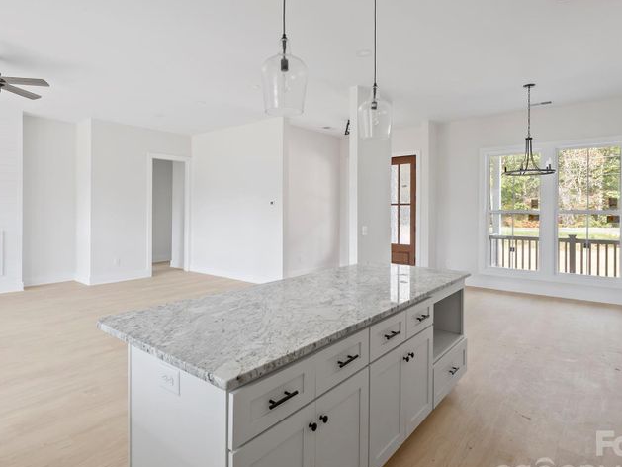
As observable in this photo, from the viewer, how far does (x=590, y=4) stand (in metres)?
2.82

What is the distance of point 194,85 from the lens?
4.56 metres

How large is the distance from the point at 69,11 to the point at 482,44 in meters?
3.43

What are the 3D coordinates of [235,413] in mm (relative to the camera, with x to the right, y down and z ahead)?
(-216, 505, 1112)

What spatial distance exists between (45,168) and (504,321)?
23.6ft

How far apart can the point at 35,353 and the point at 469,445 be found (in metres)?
3.52

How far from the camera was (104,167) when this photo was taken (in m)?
6.38

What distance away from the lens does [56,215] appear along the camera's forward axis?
6.43 m

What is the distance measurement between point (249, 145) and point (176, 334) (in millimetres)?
5642

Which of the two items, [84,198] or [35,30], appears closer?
[35,30]

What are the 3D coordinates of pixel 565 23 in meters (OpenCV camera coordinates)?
(2.02, -1.68, 3.10)

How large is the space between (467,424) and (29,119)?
7181mm

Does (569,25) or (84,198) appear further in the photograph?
(84,198)

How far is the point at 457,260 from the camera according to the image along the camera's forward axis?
666 cm

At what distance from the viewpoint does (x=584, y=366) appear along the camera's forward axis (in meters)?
3.38

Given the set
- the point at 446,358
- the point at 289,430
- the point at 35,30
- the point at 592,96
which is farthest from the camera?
the point at 592,96

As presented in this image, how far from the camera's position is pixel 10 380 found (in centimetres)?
288

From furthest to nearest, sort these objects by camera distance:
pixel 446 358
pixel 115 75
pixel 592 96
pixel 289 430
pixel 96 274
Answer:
pixel 96 274 > pixel 592 96 > pixel 115 75 > pixel 446 358 > pixel 289 430

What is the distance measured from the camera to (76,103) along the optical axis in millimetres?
5288

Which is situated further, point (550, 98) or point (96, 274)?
point (96, 274)

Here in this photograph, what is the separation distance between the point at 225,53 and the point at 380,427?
3355 millimetres

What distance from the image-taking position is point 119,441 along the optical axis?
2.20 m

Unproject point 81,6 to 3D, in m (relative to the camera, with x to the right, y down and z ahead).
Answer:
(-1.69, -1.67, 2.70)
